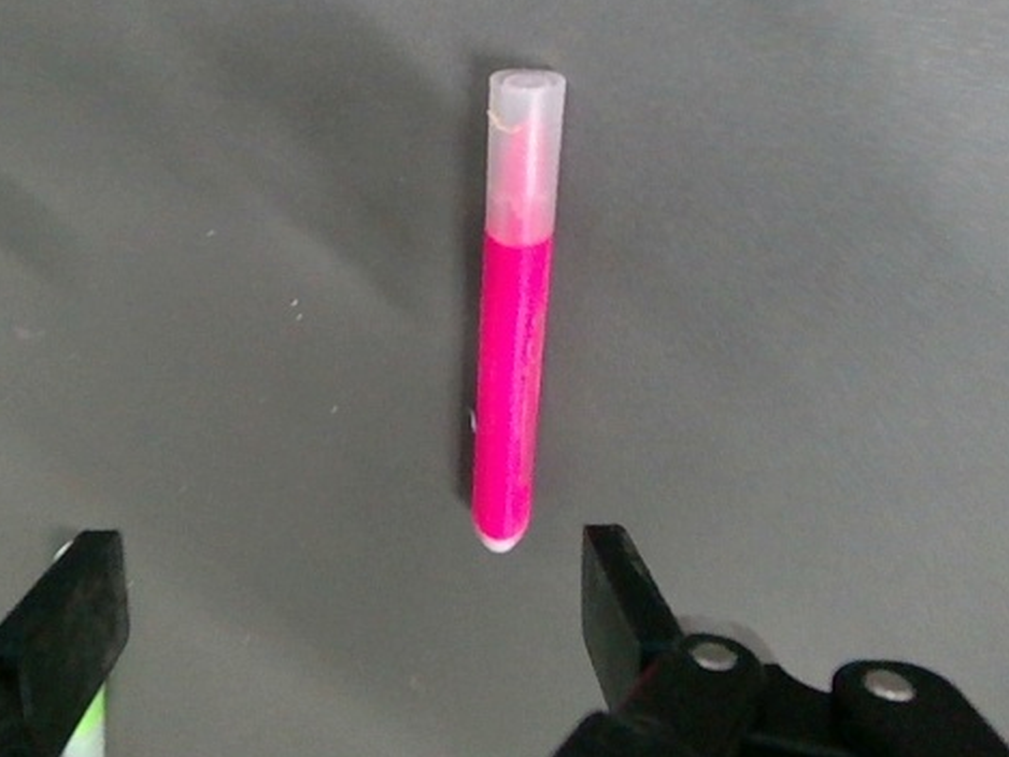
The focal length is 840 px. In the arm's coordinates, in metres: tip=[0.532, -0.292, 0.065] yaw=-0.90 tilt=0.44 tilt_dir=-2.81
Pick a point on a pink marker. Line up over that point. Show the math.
Pink marker: pixel (510, 330)
Spot straight below the gripper: (409, 379)
Offset right in the picture ≈ 0.027 m
Offset up in the picture ≈ 0.024 m
Picture right, in the arm's axes = (cos(yaw), sin(yaw)) = (cos(-0.90), sin(-0.90)) = (0.622, -0.783)
Picture up, in the arm's axes = (-sin(yaw), cos(yaw)) = (0.783, 0.622)
Move = offset right * picture right + offset up * picture up = 0.027 * (0.622, -0.783) + 0.024 * (0.783, 0.622) = (0.036, -0.006) m
New position = tip + move = (0.532, -0.292) + (0.036, -0.006) = (0.568, -0.298) m
Distance to move = sqrt(0.036^2 + (-0.006)^2) = 0.036 m
Lined up before moving (within 0.02 m)? 0.036 >= 0.02, so no
